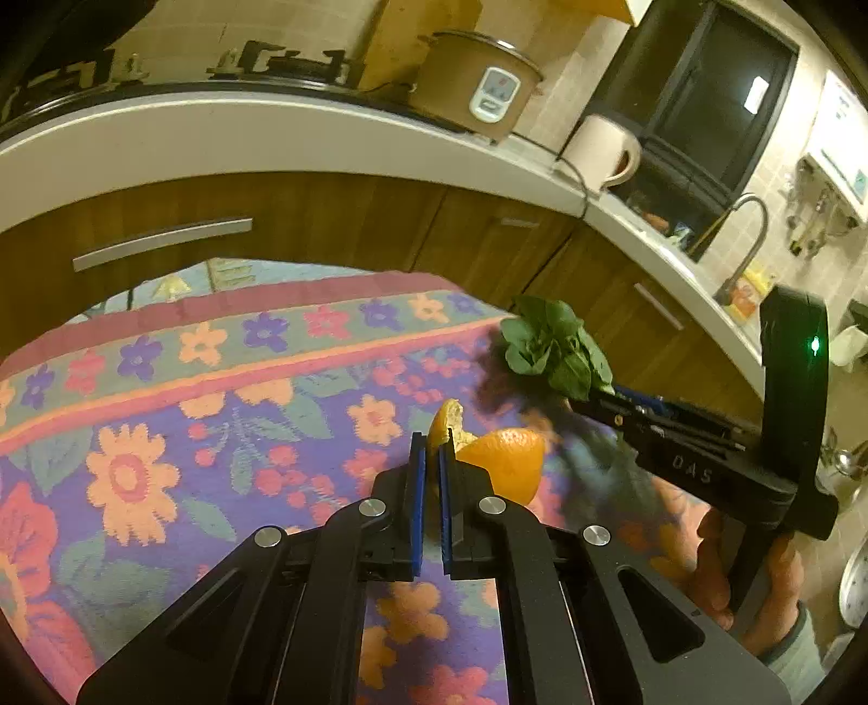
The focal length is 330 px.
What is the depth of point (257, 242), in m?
0.23
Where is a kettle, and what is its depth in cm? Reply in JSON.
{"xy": [602, 152], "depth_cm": 69.3}
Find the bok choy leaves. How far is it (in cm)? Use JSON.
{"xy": [554, 347], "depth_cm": 18.8}
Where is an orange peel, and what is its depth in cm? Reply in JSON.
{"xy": [508, 461], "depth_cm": 11.3}
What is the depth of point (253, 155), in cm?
16.8
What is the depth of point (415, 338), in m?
0.21
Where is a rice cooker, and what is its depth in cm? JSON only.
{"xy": [478, 87], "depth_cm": 49.4}
